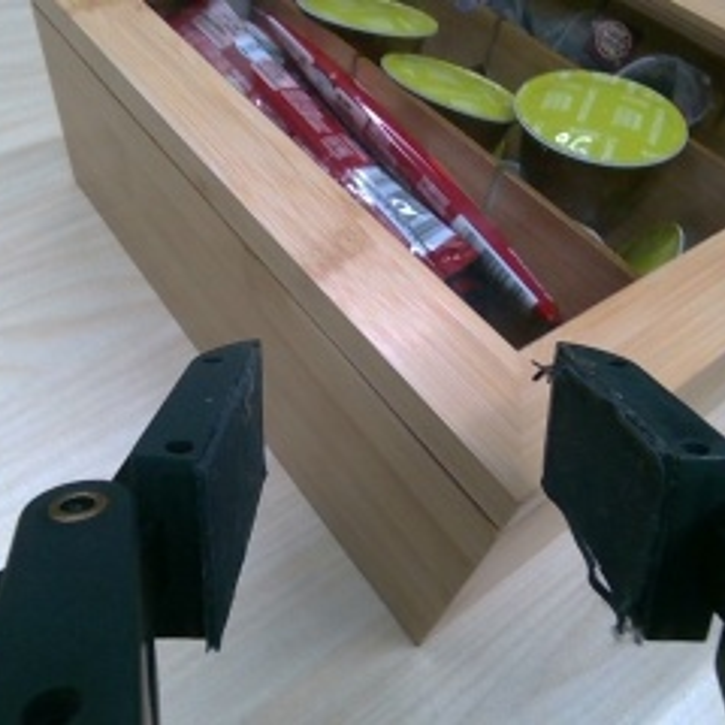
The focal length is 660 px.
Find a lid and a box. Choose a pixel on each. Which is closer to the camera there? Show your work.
Lid: at (590, 113), depth: about 20.2 cm
Box: at (427, 463), depth: about 12.9 cm
Depths: 12.9 < 20.2
Closer: box
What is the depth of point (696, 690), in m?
0.178
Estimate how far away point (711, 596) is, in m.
0.071
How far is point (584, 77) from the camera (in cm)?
21.8
